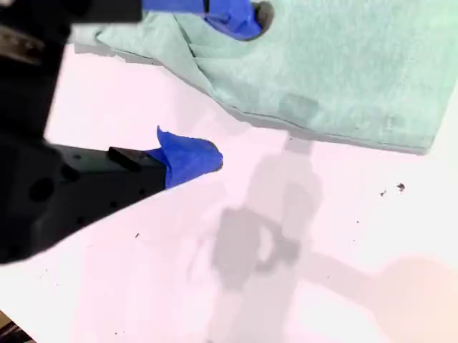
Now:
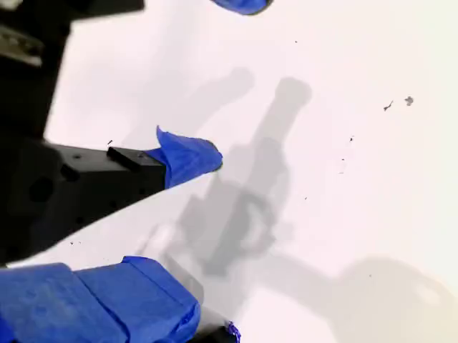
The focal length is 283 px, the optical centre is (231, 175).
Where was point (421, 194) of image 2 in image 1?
[433, 271]
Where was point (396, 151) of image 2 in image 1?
[400, 231]
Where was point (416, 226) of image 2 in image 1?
[437, 302]
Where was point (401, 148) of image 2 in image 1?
[405, 228]
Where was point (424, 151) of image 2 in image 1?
[427, 230]
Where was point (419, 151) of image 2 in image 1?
[422, 230]
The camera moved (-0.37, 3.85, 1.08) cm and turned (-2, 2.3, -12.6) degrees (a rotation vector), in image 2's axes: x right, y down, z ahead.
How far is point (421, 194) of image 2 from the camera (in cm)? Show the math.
In image 1: (433, 271)
Lens distortion: small
Corrected for the turn = (433, 271) rotated by (2, -2.3, 12.6) degrees = (390, 297)
Parallax in y = 297 − 194 = 103 px
Pixels from centre = 297 − 175 = 122 px
Depth = (focal length × move down − pixels from centre × move ahead) / parallax = (283 × 3.85 − 122 × 1.08) / 103 = (1089.55 − 131.76) / 103 = 957.79 / 103 = 9.3 cm
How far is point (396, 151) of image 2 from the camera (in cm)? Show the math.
In image 1: (400, 231)
Lens distortion: small
Corrected for the turn = (400, 231) rotated by (2, -2.3, 12.6) degrees = (369, 253)
Parallax in y = 253 − 151 = 102 px
Pixels from centre = 253 − 175 = 78 px
Depth = (focal length × move down − pixels from centre × move ahead) / parallax = (283 × 3.85 − 78 × 1.08) / 102 = (1089.55 − 84.24) / 102 = 1005.31 / 102 = 9.9 cm
